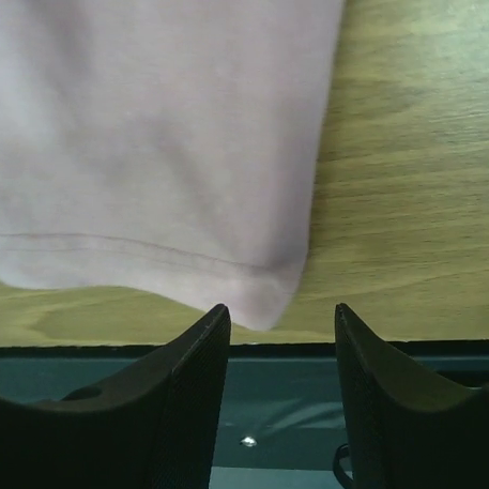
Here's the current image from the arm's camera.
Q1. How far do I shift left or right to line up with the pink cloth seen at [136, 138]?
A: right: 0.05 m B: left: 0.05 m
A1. B

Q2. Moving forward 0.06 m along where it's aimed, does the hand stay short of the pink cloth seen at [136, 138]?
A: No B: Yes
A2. A

